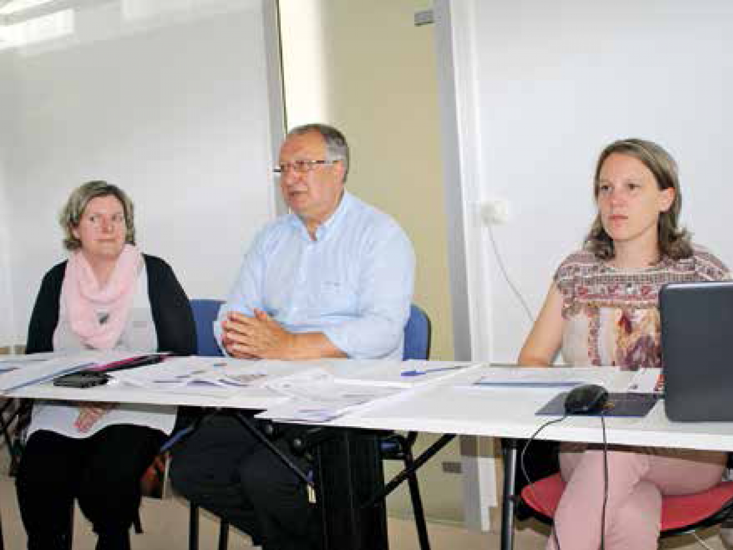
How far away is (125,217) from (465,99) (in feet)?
4.22

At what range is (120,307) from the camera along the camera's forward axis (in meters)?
3.07

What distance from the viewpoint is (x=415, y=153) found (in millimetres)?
3551

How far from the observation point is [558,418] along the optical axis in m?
1.61

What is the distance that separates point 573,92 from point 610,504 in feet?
5.65

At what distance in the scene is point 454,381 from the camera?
206 cm

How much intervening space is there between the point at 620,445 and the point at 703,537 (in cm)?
140

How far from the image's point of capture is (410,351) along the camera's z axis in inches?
108

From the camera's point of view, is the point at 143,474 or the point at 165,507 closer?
the point at 143,474

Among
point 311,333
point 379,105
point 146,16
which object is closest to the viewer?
point 311,333

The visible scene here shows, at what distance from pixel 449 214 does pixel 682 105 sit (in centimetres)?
91

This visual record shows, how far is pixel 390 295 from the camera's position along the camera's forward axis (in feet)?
8.81

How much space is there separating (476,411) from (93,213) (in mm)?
1873

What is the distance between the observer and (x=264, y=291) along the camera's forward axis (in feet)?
9.86

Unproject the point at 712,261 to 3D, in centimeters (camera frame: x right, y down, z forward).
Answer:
(88, -3, 232)

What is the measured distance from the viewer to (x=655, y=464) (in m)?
1.94

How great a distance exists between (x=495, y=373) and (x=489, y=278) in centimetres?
128

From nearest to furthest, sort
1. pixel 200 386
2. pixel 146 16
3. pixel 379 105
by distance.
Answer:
pixel 200 386 → pixel 379 105 → pixel 146 16

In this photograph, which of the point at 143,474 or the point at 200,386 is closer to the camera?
the point at 200,386

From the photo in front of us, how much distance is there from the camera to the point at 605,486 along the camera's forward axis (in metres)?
1.79

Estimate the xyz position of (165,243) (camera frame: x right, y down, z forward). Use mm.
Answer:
(-964, -151, 4387)

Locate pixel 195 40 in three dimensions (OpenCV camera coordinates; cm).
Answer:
(-78, -106, 416)

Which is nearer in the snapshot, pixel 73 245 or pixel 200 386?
pixel 200 386
